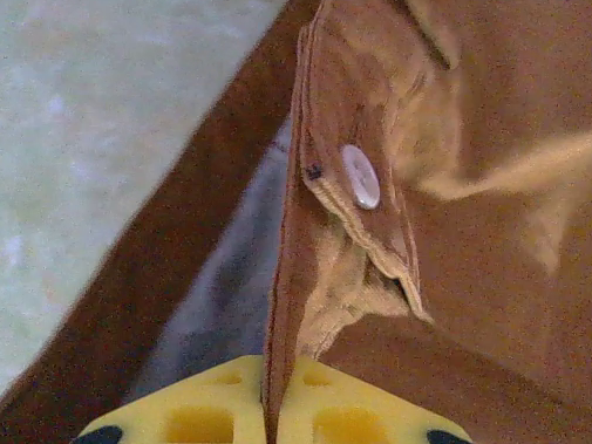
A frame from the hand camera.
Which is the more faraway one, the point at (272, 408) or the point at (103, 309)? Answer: the point at (103, 309)
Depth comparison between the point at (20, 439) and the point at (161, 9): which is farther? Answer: the point at (161, 9)
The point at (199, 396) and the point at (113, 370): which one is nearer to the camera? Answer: the point at (199, 396)
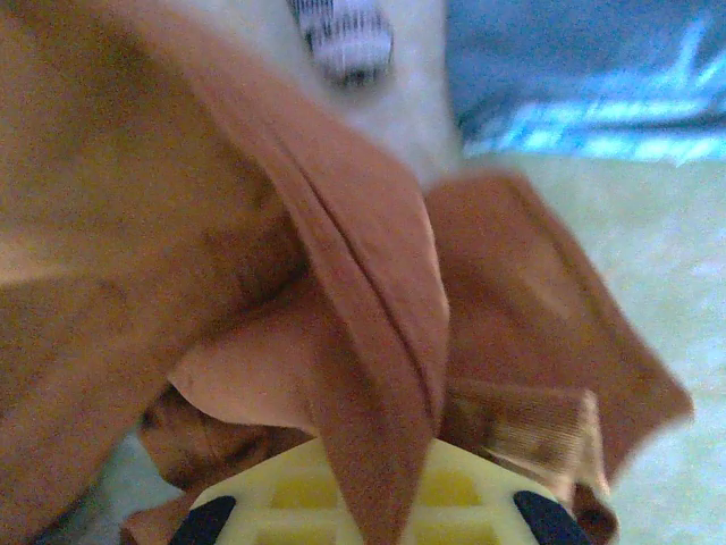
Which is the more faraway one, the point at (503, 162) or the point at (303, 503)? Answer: the point at (503, 162)
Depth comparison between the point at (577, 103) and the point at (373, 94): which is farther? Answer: the point at (373, 94)
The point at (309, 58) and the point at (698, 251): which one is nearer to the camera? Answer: the point at (698, 251)
